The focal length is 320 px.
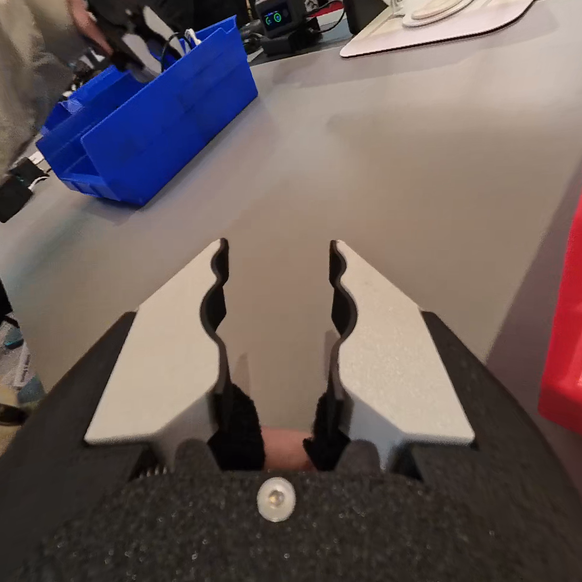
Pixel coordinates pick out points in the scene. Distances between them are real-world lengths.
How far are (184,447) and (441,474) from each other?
46mm

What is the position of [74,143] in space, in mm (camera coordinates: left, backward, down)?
(346, -494, -237)

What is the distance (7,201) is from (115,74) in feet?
1.49

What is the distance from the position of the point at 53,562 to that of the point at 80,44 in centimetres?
60.2

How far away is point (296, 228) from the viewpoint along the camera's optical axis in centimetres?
26.3

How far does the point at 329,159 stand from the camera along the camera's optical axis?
308 mm

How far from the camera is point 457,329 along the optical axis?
16.5 cm

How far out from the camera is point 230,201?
0.33 meters

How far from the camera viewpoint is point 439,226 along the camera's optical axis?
20.8 cm

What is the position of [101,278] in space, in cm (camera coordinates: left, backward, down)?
(20.6, -34.4, -1.5)

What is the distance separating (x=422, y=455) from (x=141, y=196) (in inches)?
17.30

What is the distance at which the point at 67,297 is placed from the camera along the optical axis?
1.151 ft

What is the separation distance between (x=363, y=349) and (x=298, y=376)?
0.358ft

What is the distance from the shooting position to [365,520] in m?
0.05

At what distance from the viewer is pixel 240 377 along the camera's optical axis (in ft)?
0.65

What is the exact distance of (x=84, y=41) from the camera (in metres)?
0.43

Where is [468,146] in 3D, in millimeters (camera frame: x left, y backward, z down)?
(-131, -241, -109)

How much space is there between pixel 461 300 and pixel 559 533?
13.4 centimetres
